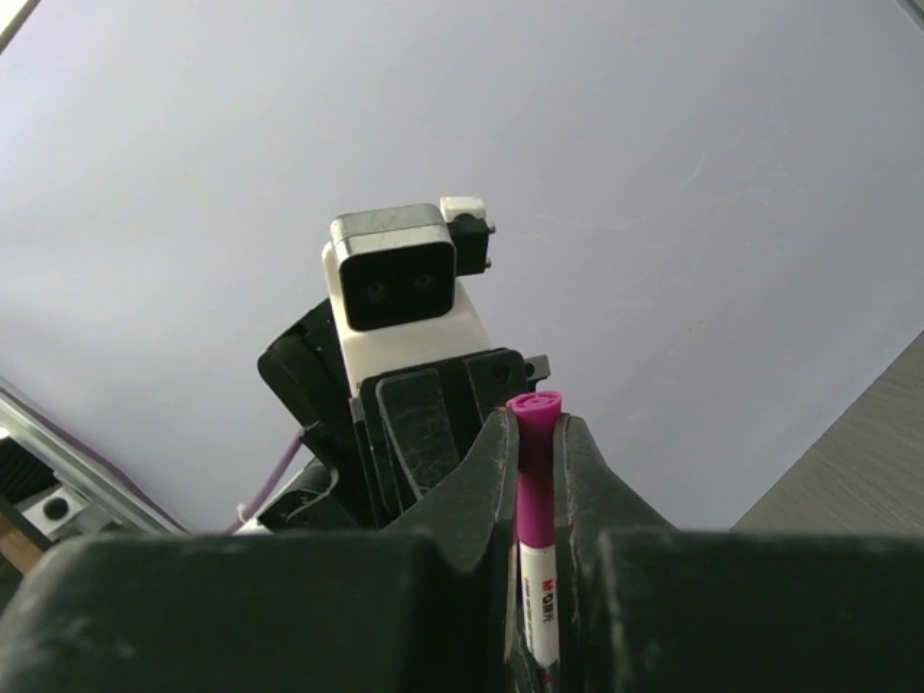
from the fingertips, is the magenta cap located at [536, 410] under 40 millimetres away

yes

